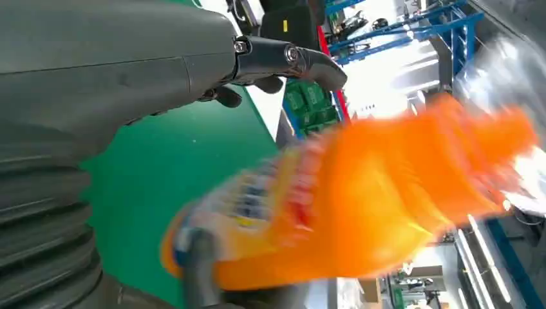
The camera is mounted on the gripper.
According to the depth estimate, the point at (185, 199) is 502 millimetres from the camera.
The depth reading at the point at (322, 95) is 2599 millimetres.
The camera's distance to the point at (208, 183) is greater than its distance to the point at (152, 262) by 176 millimetres.
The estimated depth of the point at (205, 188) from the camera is 568 millimetres.
